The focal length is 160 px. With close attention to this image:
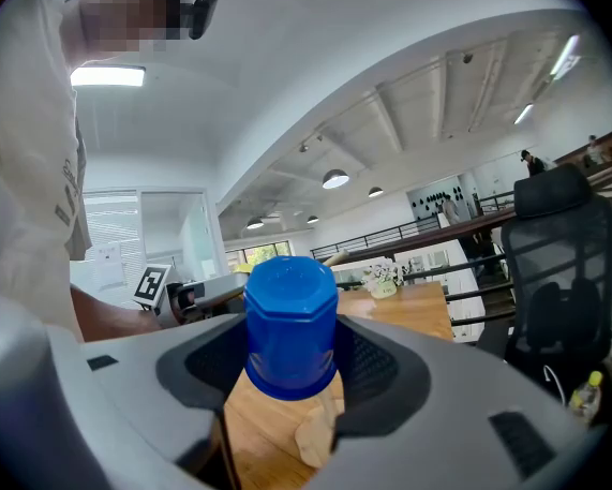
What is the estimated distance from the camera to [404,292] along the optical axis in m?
0.74

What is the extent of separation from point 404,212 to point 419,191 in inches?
59.72

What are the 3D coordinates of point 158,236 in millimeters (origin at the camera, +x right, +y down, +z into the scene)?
(-1942, -95, 1645)

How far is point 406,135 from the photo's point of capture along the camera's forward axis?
4.19m

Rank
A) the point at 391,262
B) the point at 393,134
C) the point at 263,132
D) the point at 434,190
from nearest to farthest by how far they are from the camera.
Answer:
the point at 391,262
the point at 263,132
the point at 393,134
the point at 434,190

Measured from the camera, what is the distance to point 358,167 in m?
5.56

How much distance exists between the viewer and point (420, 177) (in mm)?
5100

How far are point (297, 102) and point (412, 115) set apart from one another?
423.7 centimetres

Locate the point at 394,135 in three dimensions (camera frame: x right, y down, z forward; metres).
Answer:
(2.760, -3.278, 4.015)

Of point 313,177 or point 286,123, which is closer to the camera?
point 286,123

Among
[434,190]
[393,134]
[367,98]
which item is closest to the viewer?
[367,98]

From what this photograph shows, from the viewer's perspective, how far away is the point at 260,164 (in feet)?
5.37

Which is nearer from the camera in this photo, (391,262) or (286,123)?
(391,262)

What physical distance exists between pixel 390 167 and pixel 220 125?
232.55 inches

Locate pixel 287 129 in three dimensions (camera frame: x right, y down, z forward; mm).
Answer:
(-149, -1023, 1228)

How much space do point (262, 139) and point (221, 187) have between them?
1.10m

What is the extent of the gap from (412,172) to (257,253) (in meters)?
6.96

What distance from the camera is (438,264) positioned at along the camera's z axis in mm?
5860

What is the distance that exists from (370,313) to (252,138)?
196.5 centimetres

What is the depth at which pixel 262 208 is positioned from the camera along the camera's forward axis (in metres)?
5.94

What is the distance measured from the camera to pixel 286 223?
544.8 centimetres

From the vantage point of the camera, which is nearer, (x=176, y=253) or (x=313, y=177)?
(x=176, y=253)

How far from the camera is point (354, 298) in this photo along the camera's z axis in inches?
34.38
